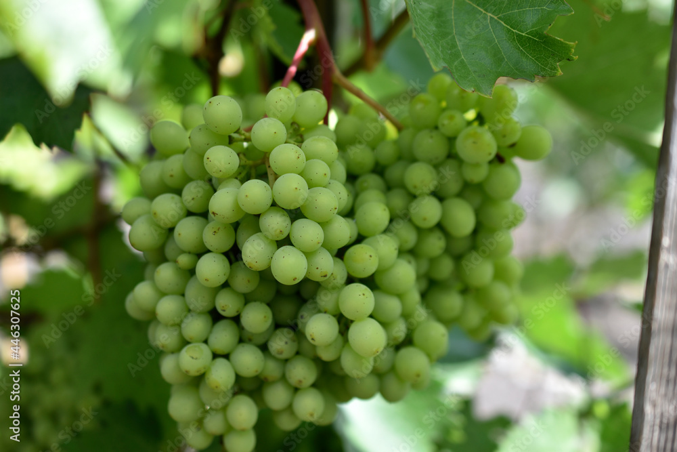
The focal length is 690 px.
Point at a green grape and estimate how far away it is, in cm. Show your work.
Position in the image: (476, 145)
Edge pixels: (456, 139), (496, 150)
Size in the image = √((496 − 456)² + (150 − 139)²) = 41 px
True size ≈ 1.3 cm
Distance from the camera = focal length × true size ÷ size in the image = 690 × 1.3 ÷ 41 = 21.9 cm
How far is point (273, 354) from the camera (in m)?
0.215
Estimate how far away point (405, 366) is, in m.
0.223
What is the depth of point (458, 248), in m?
0.238
